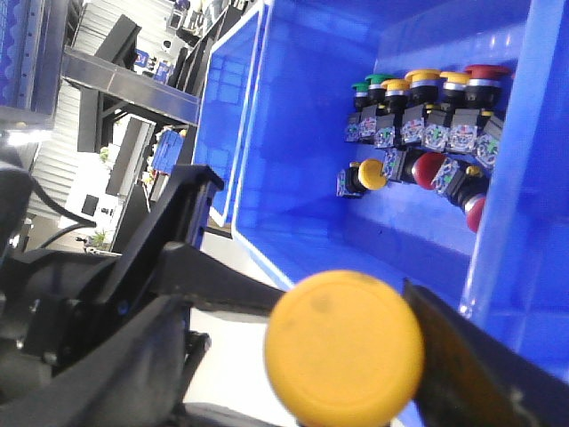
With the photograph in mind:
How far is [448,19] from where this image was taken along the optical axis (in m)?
0.456

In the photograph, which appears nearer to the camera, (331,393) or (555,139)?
(331,393)

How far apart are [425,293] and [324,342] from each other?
28mm

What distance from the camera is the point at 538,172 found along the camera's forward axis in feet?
0.616

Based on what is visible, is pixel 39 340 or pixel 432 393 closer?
pixel 432 393

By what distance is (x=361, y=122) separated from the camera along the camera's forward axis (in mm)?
553

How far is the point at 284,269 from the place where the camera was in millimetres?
389

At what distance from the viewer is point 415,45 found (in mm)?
503

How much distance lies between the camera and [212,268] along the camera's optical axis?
0.169m

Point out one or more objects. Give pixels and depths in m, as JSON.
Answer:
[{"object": "yellow button", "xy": [342, 347], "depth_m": 0.088}, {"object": "blue box", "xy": [293, 160], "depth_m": 0.583}]

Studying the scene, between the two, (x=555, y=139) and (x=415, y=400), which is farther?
(x=555, y=139)

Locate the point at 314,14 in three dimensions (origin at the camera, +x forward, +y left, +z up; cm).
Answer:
(56.5, -3.4, 24.4)

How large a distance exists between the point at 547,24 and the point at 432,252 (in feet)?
0.914

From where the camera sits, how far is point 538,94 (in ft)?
0.606

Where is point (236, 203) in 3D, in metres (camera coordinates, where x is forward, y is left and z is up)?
(0.563, 0.066, 0.001)

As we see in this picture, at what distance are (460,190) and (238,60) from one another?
2.172 feet

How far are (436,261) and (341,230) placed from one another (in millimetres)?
188

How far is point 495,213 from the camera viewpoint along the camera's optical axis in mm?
192
